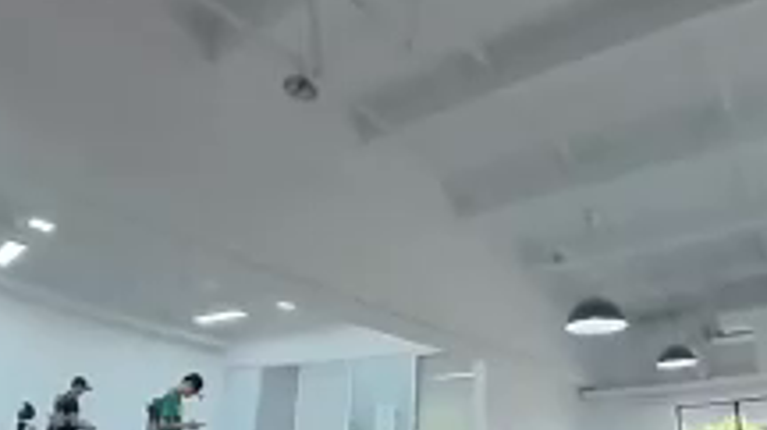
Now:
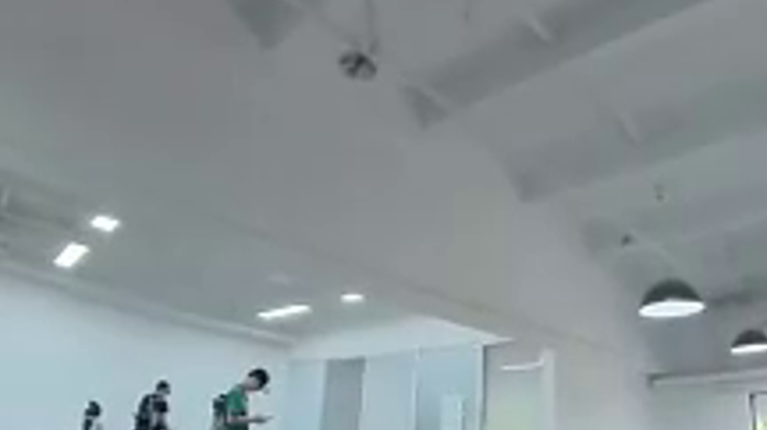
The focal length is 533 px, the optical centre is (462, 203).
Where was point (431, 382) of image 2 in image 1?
[365, 390]
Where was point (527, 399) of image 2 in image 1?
[458, 409]
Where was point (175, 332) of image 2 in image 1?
[112, 334]
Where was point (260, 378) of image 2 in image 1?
[195, 383]
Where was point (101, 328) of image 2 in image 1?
[38, 329]
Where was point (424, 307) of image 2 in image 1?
[358, 319]
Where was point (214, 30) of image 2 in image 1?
[163, 42]
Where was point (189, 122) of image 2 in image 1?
[134, 133]
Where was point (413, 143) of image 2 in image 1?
[353, 159]
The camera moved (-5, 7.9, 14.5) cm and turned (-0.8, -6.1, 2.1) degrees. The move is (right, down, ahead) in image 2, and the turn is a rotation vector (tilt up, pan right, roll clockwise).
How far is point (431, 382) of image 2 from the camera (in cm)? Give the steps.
Match in image 1: (365, 390)
Lens distortion: small
With the camera's turn undone = (365, 390) rotated by (0.8, 6.1, -2.1) degrees = (430, 382)
Disparity in x = 430 - 431 = -1 px, too small to triangulate
Depth by eye ≈ 525.1 cm
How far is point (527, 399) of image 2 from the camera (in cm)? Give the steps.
Match in image 1: (458, 409)
Lens distortion: too large to triangulate
Depth by eye ≈ 509.9 cm
